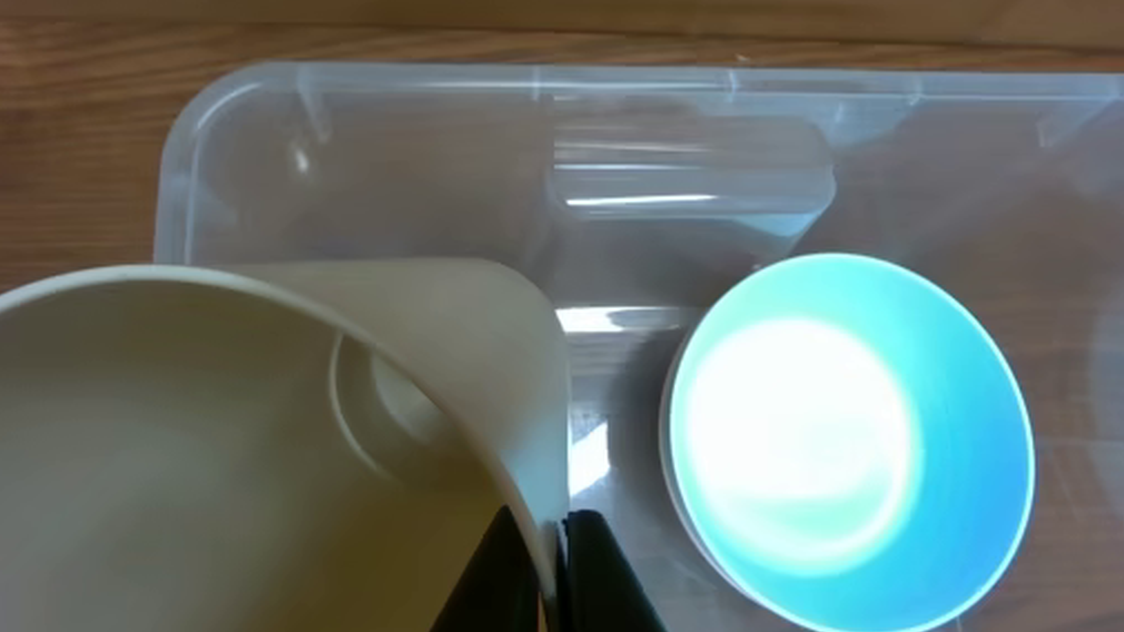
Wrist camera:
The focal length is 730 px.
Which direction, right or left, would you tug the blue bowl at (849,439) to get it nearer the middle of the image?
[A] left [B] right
[A]
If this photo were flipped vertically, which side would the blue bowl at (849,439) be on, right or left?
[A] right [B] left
[A]
